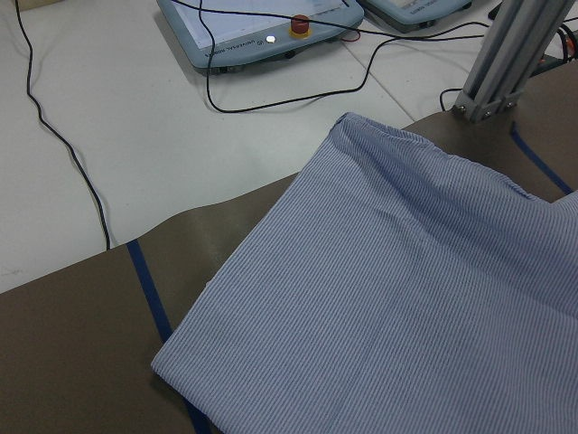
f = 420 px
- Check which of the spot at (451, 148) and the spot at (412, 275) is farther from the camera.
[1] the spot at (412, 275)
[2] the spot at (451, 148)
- 2
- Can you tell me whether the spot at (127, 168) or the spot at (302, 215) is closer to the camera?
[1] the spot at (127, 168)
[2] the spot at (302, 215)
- 2
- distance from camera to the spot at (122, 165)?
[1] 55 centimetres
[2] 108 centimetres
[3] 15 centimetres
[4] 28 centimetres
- 1
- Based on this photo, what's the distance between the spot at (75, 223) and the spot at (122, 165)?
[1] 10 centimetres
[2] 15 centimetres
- 1
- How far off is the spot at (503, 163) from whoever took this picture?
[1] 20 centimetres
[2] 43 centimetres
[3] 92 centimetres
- 2
